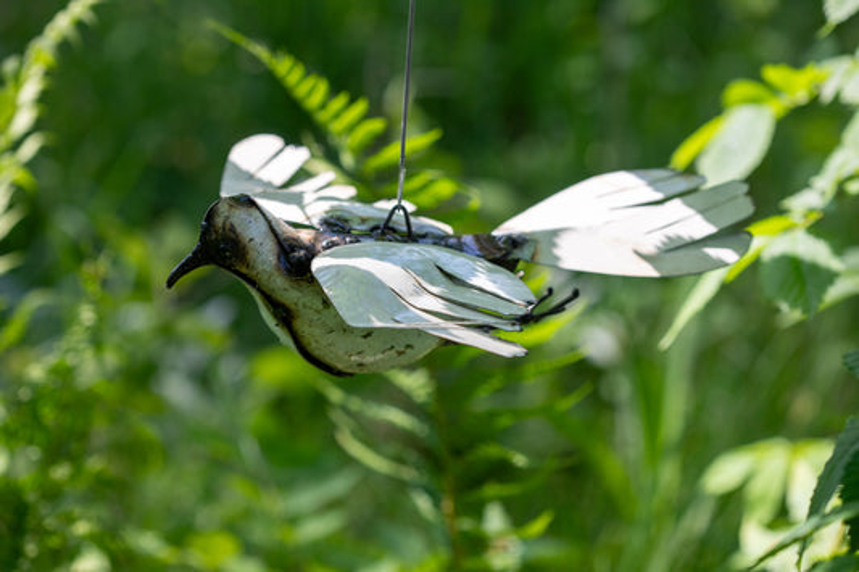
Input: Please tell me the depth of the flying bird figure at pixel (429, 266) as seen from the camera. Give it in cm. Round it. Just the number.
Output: 66
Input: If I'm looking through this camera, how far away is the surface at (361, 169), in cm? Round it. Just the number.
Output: 93
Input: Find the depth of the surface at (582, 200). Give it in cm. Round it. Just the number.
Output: 74
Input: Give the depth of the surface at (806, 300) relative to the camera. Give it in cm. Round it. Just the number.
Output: 77
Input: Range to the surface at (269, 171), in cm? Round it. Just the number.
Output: 77
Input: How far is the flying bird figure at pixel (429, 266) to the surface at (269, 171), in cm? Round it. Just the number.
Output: 16
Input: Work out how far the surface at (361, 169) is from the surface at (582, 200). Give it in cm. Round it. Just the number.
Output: 24
